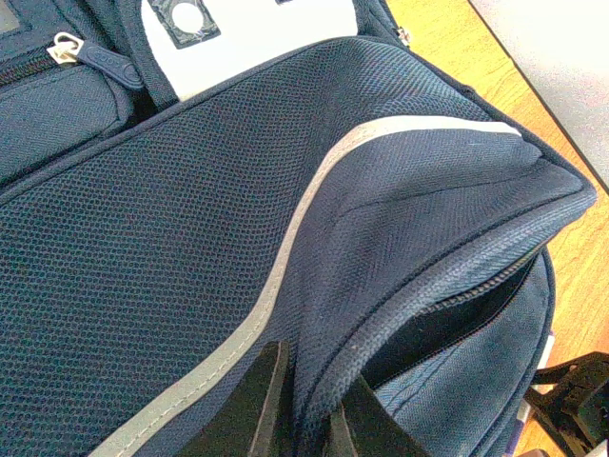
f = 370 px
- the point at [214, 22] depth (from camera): 8 inches.
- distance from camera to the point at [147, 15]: 7 inches.
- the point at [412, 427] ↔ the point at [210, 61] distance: 8 inches.
